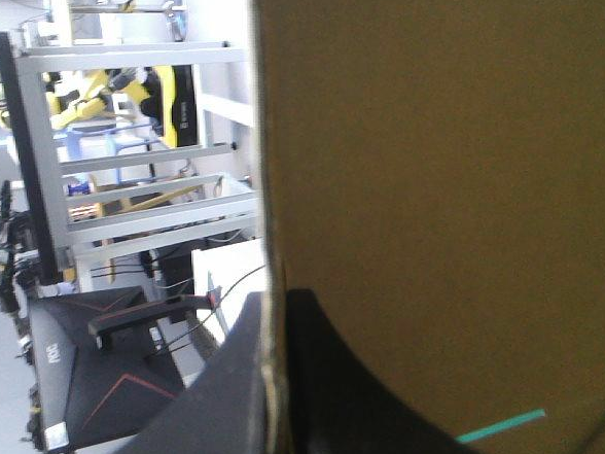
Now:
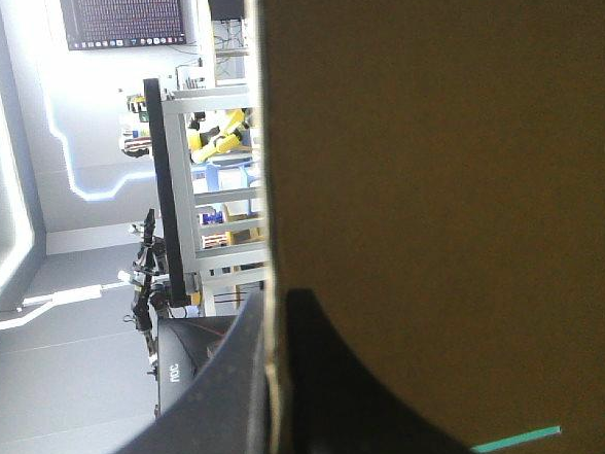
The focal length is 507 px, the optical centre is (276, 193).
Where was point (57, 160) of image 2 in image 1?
out of view
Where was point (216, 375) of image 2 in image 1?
on the gripper
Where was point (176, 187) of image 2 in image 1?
[39, 157]
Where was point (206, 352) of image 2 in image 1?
[87, 329]
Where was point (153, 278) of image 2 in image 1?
[17, 256]
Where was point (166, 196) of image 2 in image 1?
[28, 167]
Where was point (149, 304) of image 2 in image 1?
[15, 284]
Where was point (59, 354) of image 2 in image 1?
out of view
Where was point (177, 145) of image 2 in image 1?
[37, 110]
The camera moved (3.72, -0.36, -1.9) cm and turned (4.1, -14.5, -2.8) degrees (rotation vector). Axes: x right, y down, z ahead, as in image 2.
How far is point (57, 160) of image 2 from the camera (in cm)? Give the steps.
Same point in image 1: out of view, so can't triangulate
Estimated depth ~ 508.6 cm
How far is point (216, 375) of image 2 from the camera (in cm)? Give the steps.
Same point in image 1: it moves with the camera, so can't triangulate
Estimated depth ~ 8.1 cm
